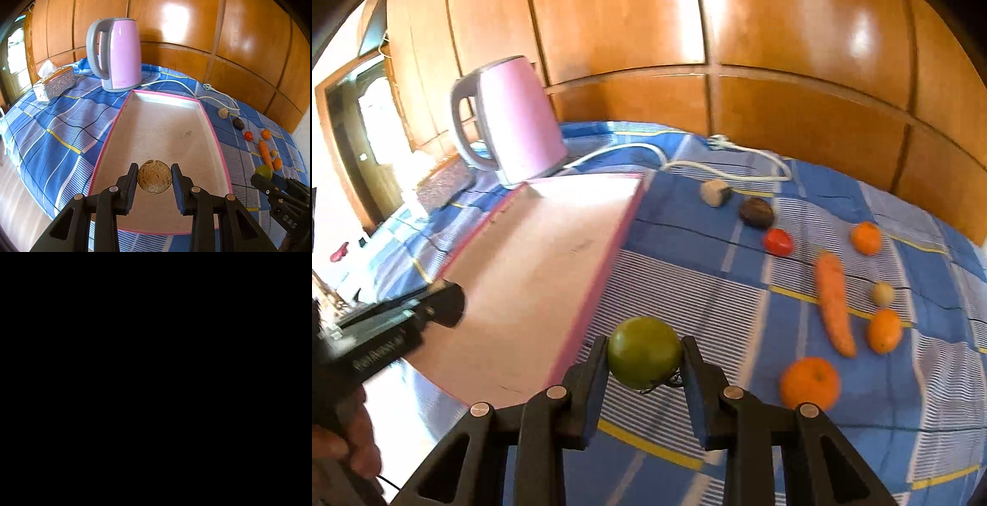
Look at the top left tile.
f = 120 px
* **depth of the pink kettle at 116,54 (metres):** 0.261
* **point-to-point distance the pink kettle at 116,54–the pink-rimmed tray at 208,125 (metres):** 0.298
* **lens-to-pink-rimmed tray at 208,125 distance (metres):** 0.235
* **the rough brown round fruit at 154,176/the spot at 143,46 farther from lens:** spot at 143,46
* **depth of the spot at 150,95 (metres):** 0.304
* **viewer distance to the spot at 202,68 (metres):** 0.419
